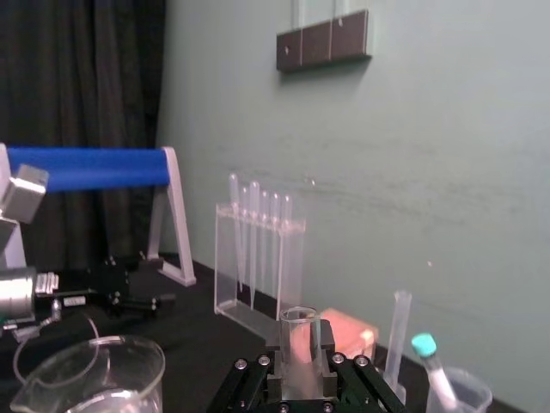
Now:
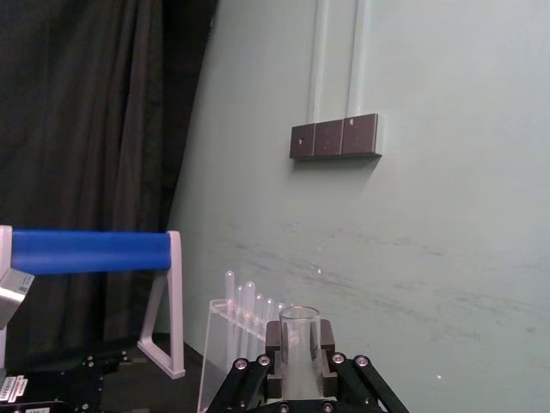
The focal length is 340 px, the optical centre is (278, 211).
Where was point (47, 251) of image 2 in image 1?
[45, 168]
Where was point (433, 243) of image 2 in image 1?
[425, 141]
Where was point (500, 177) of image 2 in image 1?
[492, 67]
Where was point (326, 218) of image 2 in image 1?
[317, 128]
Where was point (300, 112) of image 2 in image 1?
[284, 15]
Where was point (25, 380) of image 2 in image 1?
[56, 276]
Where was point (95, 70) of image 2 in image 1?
out of view
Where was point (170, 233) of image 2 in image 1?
[165, 149]
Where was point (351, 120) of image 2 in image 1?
[339, 20]
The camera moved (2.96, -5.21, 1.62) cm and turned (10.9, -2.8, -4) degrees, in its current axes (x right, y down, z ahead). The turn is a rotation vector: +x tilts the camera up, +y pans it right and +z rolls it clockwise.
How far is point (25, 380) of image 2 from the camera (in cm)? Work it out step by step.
In image 1: (56, 276)
Lens distortion: small
Without the rotation = (56, 276) rotated by (-10.9, 2.8, 4) degrees = (62, 327)
Disparity in y = 327 − 380 = -53 px
Pixels from centre = 327 − 211 = 116 px
Depth = (focal length × move down − pixels from centre × move ahead) / disparity = (340 × (-5.21) − 116 × 1.62) / (-53) = (-1771.4 − 187.92) / (-53) = -1959.32 / (-53) = 37.0 cm
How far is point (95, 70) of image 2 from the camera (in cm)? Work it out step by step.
In image 1: out of view, so can't triangulate
Depth ≈ 108.6 cm
